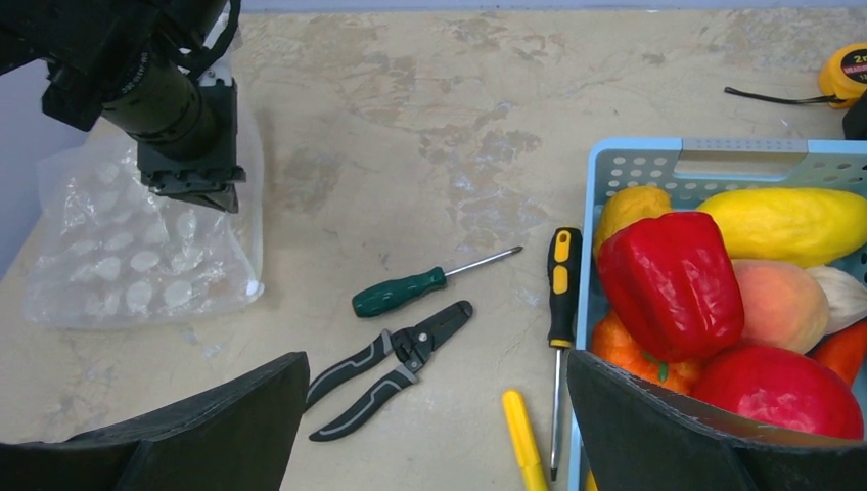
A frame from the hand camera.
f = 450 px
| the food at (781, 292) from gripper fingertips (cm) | 25.1 |
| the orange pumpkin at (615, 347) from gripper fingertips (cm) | 20.2 |
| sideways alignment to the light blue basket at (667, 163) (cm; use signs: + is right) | 17.6 |
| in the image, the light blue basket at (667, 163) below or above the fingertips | above |
